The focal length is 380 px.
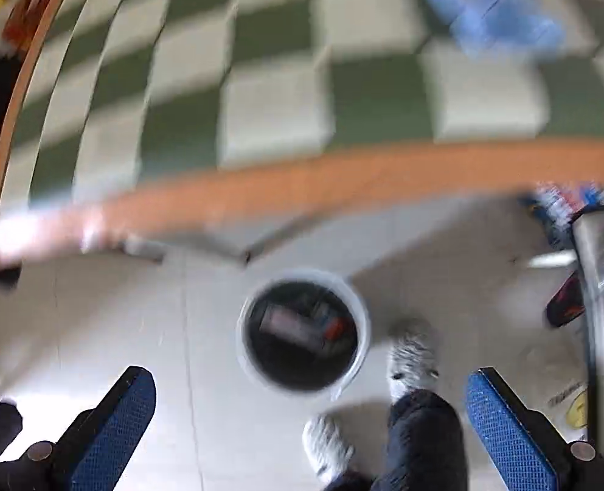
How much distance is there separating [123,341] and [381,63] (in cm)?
111.6

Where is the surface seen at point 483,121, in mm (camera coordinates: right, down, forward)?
(120, -84, 219)

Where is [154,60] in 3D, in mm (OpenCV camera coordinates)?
(-134, -169, 292)

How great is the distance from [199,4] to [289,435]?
0.949 m

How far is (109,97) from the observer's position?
298 mm

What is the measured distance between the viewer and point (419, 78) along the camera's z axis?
0.230m

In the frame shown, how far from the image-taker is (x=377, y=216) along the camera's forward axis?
37.52 inches

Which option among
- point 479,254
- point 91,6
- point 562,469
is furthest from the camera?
point 479,254

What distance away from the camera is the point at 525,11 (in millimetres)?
196

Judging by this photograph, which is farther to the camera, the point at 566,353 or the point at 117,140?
the point at 566,353

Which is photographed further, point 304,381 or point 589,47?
point 304,381

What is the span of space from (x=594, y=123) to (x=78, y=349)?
4.626 feet

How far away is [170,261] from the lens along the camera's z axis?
106.8 cm

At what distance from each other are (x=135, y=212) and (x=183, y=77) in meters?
0.118

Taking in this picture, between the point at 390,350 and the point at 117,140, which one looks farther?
the point at 390,350

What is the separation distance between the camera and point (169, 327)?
1032mm

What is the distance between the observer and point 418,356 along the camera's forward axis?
0.810 metres

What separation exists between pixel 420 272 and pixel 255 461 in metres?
0.674

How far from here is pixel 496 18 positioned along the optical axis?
0.649 feet

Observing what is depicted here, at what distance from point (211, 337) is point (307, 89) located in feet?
2.849

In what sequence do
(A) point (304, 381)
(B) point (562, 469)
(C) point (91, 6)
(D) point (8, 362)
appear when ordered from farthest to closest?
(D) point (8, 362) → (A) point (304, 381) → (C) point (91, 6) → (B) point (562, 469)

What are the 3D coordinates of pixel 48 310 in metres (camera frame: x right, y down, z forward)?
(-0.955, 0.232, 1.167)

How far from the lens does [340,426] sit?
2.858 feet
